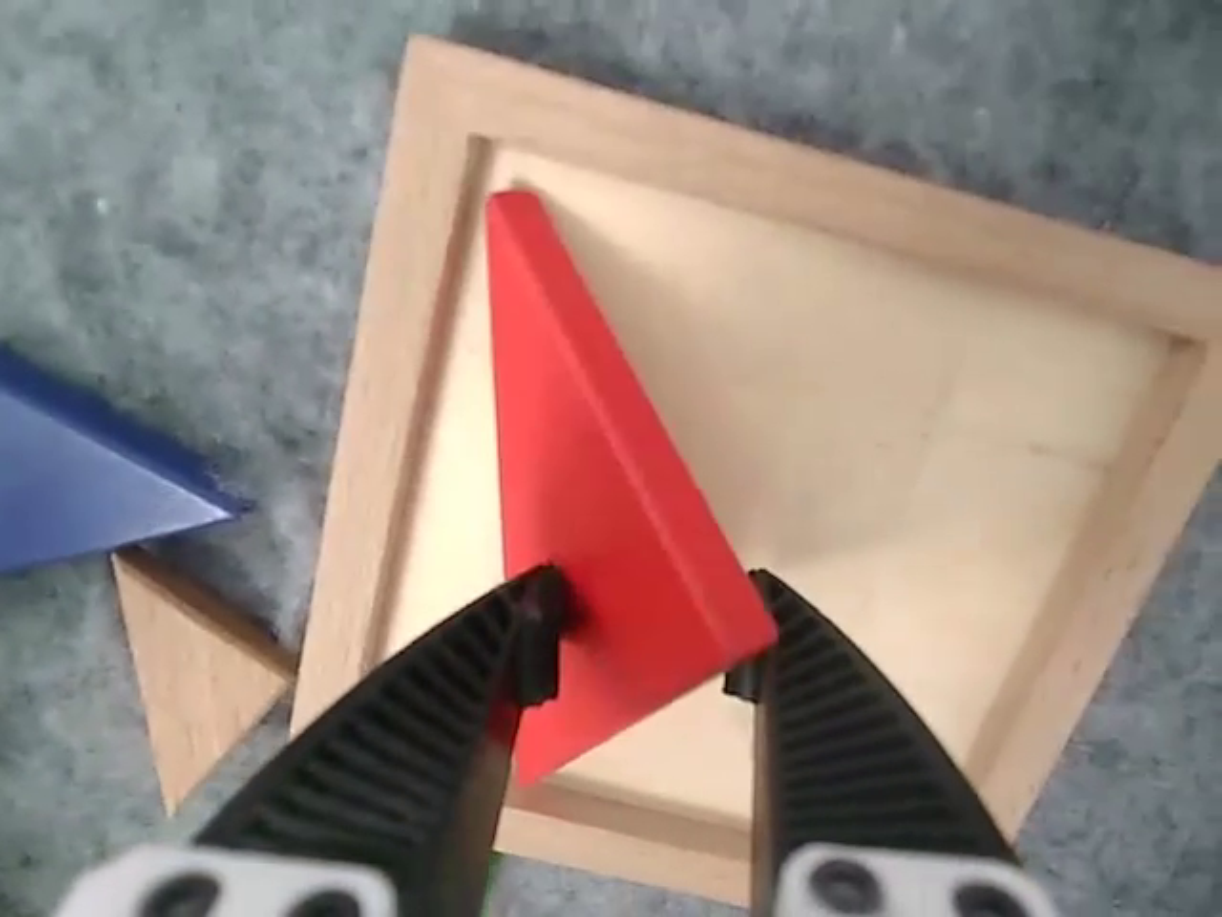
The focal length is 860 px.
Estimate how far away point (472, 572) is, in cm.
13.9
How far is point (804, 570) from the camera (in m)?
0.138
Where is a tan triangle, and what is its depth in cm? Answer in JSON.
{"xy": [214, 673], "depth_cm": 13.9}
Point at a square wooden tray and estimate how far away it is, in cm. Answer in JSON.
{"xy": [940, 402], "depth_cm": 12.8}
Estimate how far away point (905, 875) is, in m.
0.073
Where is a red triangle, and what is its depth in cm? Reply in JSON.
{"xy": [600, 497], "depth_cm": 10.8}
